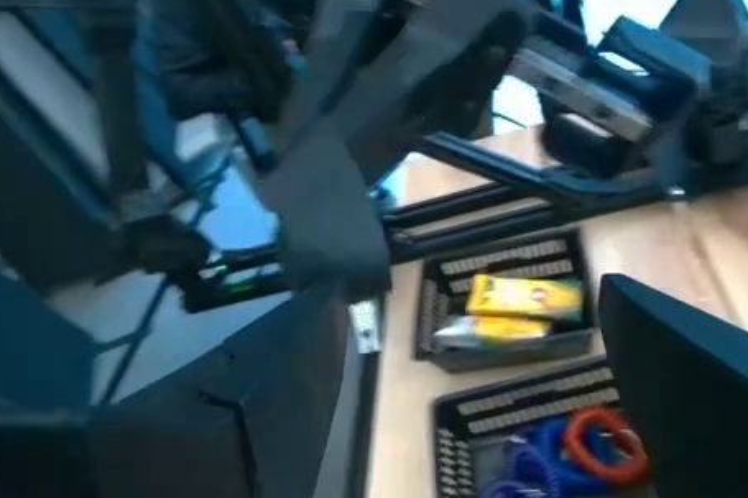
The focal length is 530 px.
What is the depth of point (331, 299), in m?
0.092
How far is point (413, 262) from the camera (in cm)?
60.0
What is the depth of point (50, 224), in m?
2.388
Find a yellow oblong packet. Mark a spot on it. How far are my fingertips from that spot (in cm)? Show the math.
Where the fingertips would meet: pixel (484, 294), depth ≈ 10.9 cm
Yellow oblong packet: pixel (505, 298), depth ≈ 47.6 cm
Forward = object depth - fingertip depth = 47.6 - 10.9 = 36.7 cm
Right of the fingertips ≈ 5.5 cm
Down from the fingertips ≈ 6.6 cm
Total distance = sqrt(forward^2 + right^2 + down^2) = sqrt(36.7^2 + 5.5^2 + 6.6^2) = 37.7 cm
